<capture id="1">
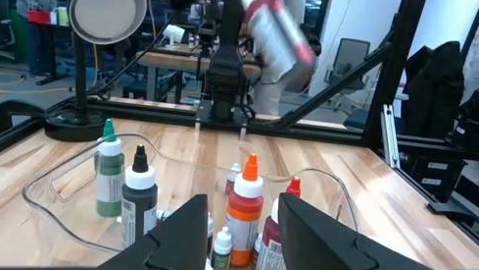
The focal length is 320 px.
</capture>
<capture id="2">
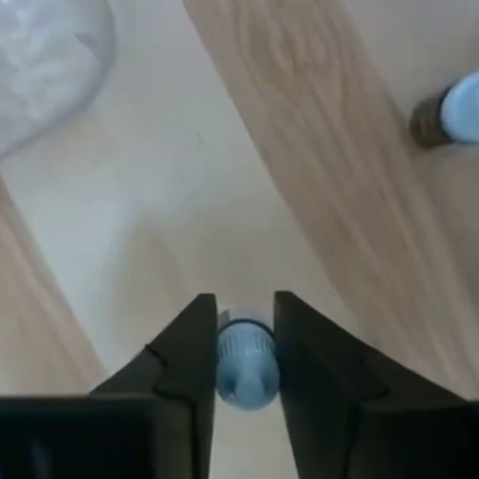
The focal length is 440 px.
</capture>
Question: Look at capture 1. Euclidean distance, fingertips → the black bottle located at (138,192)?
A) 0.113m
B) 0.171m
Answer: B)

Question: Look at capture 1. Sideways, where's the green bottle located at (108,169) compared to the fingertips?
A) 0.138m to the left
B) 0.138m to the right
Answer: A)

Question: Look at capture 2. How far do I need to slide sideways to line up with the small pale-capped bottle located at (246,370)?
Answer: 0.003m to the left

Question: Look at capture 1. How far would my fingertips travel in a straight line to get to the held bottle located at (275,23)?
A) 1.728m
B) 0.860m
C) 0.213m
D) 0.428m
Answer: C)

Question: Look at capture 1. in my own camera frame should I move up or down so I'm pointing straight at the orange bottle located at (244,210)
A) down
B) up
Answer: A)

